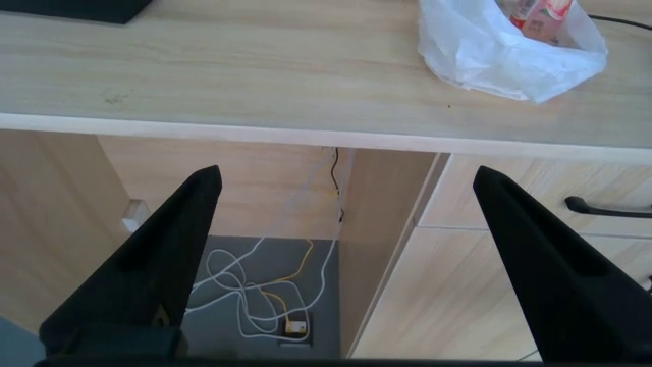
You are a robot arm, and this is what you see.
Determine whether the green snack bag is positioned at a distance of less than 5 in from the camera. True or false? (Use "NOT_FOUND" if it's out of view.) NOT_FOUND
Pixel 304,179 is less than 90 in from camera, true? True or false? True.
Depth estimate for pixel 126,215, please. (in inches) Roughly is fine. 42
